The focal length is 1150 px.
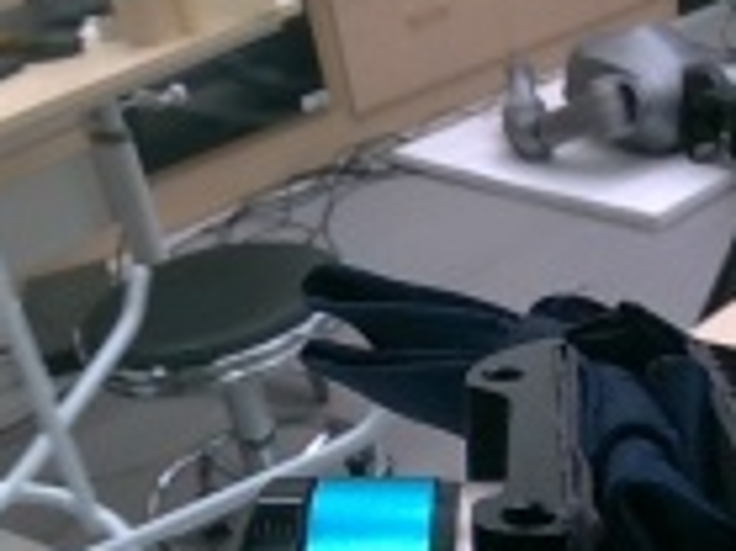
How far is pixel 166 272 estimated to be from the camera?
57.70 inches

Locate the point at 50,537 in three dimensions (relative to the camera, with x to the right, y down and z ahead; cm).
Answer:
(-47.3, 39.8, 177.9)

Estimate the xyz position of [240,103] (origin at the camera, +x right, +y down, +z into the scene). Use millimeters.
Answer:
(-299, -417, 2950)

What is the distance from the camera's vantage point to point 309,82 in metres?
3.047

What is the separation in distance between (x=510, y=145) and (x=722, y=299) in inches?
49.50

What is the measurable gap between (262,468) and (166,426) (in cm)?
54.9

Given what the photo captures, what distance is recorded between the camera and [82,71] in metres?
1.565

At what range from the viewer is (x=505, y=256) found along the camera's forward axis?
235.7cm

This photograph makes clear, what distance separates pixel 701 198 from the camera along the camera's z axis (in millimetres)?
2335

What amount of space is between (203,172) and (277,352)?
1643 millimetres

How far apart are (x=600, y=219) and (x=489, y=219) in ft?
0.839

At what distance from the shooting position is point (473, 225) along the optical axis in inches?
99.31

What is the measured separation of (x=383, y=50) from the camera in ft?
10.090

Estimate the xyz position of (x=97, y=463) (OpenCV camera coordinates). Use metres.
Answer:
(-0.432, 0.309, 1.922)

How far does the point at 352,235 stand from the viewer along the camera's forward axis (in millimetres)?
2623

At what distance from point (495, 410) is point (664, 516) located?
0.060ft

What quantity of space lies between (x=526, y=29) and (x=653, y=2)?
0.530 metres

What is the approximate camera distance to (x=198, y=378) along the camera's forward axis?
1.274 meters
